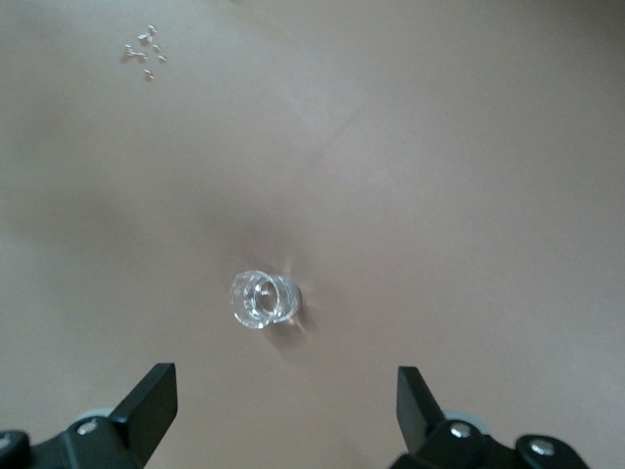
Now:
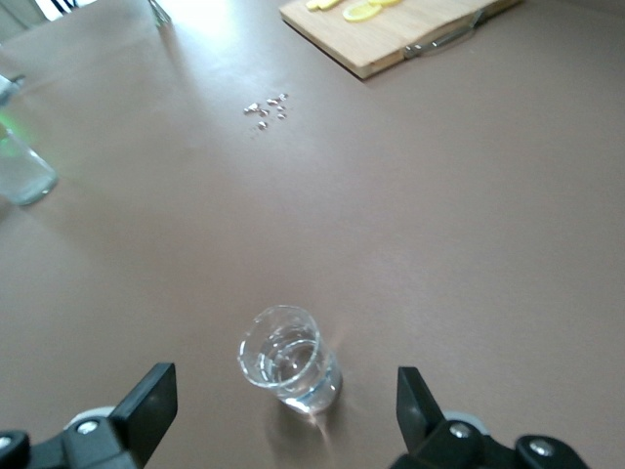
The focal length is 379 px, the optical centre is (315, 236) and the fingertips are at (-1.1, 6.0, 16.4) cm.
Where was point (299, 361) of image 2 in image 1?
[269, 289]
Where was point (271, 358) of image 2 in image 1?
[251, 296]
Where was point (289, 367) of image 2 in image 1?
[265, 295]
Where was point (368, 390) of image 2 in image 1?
[326, 291]
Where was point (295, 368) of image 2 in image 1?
[270, 296]
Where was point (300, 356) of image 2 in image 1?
[269, 286]
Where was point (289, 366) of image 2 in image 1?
[265, 295]
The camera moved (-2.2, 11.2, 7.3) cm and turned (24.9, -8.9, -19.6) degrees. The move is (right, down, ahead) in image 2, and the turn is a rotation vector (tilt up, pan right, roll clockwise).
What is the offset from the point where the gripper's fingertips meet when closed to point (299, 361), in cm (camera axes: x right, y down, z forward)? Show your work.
In image 1: (269, 289)
Lens distortion: small
With the camera's turn undone = (269, 289) rotated by (-24.9, 8.9, 19.6) degrees = (277, 463)
Parallax in y = 463 - 361 = 102 px
Pixels from centre = 463 - 236 = 227 px
Depth = (focal length * move down - pixels from centre * move ahead) / parallax = (379 * 11.2 - 227 * 7.3) / 102 = (4244.8 - 1657.1) / 102 = 2587.7 / 102 = 25.4 cm
Right of the camera = (x - centre x) * depth / focal length = (299 - 315) * 25.4 / 379 = -1.1 cm
Down from the camera = (y - centre y) * depth / focal length = (361 - 236) * 25.4 / 379 = 8.4 cm
From the fingertips = (right, down, depth) - fingertips = (-1.1, 8.4, 25.4) - (-1.1, 6.0, 16.4) = (0.0, 2.4, 9.0) cm
Between the fingers? no
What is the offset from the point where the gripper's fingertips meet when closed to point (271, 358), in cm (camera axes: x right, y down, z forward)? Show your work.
In image 1: (251, 296)
Lens distortion: small
With the camera's turn undone = (251, 296) rotated by (-24.9, 8.9, 19.6) degrees = (255, 463)
Parallax in y = 463 - 358 = 105 px
Pixels from centre = 463 - 236 = 227 px
Depth = (focal length * move down - pixels from centre * move ahead) / parallax = (379 * 11.2 - 227 * 7.3) / 105 = (4244.8 - 1657.1) / 105 = 2587.7 / 105 = 24.6 cm
Right of the camera = (x - centre x) * depth / focal length = (271 - 315) * 24.6 / 379 = -2.9 cm
Down from the camera = (y - centre y) * depth / focal length = (358 - 236) * 24.6 / 379 = 7.9 cm
From the fingertips = (right, down, depth) - fingertips = (-2.9, 7.9, 24.6) - (-1.1, 6.0, 16.4) = (-1.8, 1.9, 8.2) cm
Between the fingers? no
